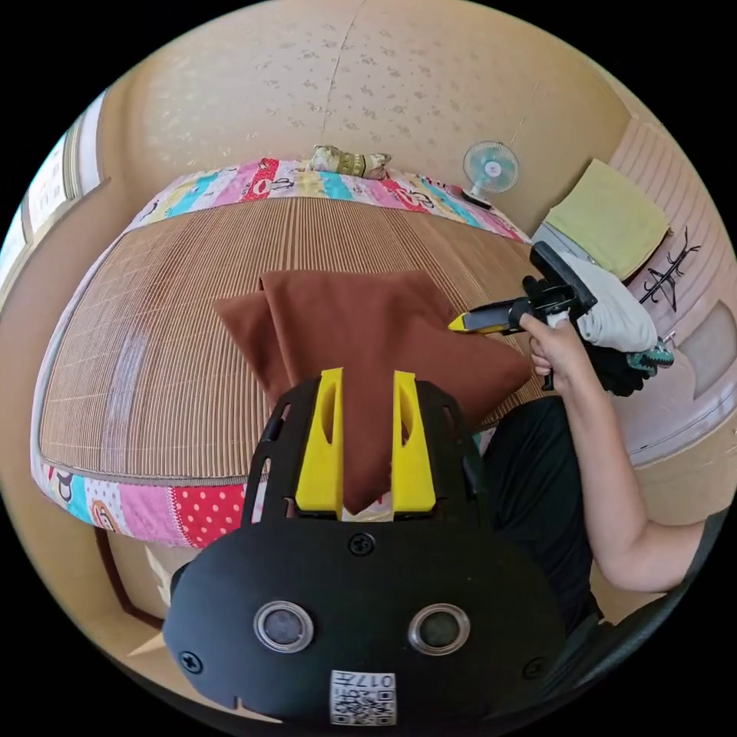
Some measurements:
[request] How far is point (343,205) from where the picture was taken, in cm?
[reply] Its depth is about 66.9 centimeters.
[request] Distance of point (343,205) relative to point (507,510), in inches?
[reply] 40.0 inches
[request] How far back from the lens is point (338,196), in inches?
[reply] It's about 28.0 inches away.
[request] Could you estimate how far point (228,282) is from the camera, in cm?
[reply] Looks like 39.6 centimeters.
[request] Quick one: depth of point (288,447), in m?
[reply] It's 0.077 meters away.
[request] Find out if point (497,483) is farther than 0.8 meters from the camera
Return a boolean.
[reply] false
